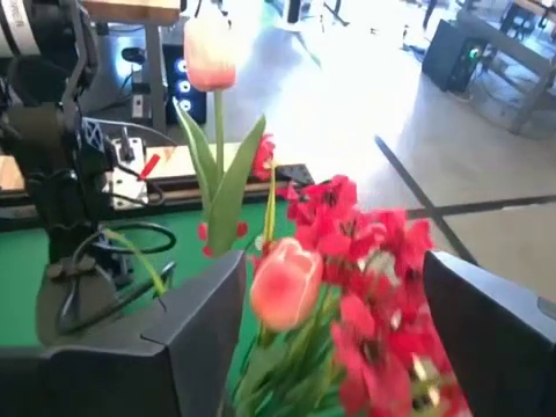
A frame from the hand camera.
Q1. For this image, is the camera closer to the spot at (x=489, y=38) or not, when compared with the spot at (x=462, y=207)?
A1. Nope

Q2. For this image, is the camera closer to the spot at (x=124, y=90) or not, when compared with the spot at (x=505, y=293)?
A2. Nope

Q3. For this image, is the camera closer to the spot at (x=555, y=111) or not, when compared with the spot at (x=551, y=329)?
A3. Nope

